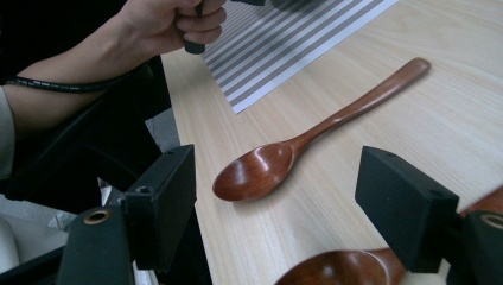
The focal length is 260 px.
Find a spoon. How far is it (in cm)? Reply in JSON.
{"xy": [250, 177], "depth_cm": 19.7}
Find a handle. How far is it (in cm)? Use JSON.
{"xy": [195, 49], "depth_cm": 29.3}
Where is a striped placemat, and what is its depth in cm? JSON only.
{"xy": [278, 35], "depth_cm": 31.7}
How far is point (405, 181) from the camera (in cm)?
7.4
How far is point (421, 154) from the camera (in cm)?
15.8
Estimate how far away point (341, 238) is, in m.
0.153
